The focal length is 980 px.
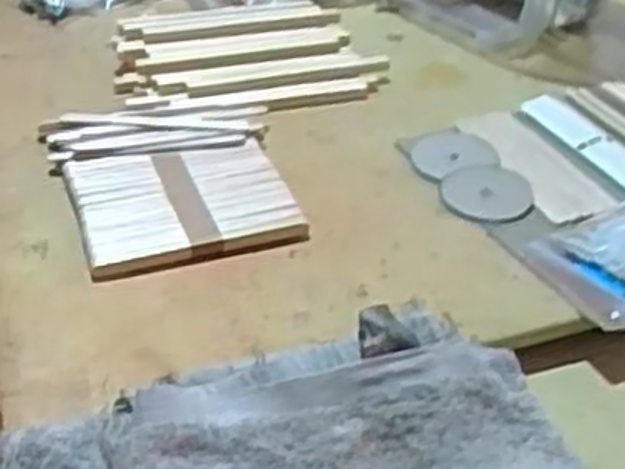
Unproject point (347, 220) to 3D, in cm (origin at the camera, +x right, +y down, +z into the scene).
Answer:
(2.0, -0.8, 58.0)

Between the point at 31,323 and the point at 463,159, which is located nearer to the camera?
the point at 31,323

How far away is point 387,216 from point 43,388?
9.02 inches

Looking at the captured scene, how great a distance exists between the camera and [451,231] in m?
0.577

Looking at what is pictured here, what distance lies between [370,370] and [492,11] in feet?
1.535

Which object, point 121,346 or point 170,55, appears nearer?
point 121,346

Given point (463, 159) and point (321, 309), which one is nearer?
point (321, 309)

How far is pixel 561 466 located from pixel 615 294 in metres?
0.137

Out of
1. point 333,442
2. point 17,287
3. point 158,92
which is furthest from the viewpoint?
point 158,92

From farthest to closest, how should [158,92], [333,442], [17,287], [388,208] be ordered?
[158,92], [388,208], [17,287], [333,442]

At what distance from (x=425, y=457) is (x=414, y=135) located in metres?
0.294

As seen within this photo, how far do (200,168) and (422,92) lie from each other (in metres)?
0.191

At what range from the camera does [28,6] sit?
2.571ft

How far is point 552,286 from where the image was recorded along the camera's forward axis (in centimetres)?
53.6

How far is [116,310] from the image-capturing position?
0.504m

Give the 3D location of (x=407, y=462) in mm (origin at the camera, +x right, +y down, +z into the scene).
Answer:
(38, 93, 413)

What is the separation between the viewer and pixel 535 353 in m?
0.517

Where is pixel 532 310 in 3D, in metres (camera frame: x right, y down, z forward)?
(0.113, 0.039, 0.520)

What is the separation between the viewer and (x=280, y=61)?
28.02 inches

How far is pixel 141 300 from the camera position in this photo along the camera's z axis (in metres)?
0.514

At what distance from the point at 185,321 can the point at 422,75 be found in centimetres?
32.0

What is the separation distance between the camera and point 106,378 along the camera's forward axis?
0.458 m

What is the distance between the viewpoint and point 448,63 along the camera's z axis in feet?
2.466
